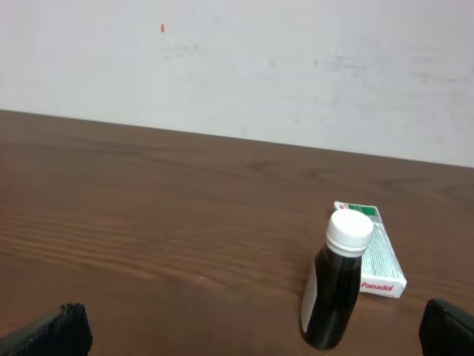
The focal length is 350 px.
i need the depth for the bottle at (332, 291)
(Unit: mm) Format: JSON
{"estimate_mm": 250}
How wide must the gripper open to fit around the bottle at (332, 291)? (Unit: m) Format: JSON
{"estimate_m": 0.036}
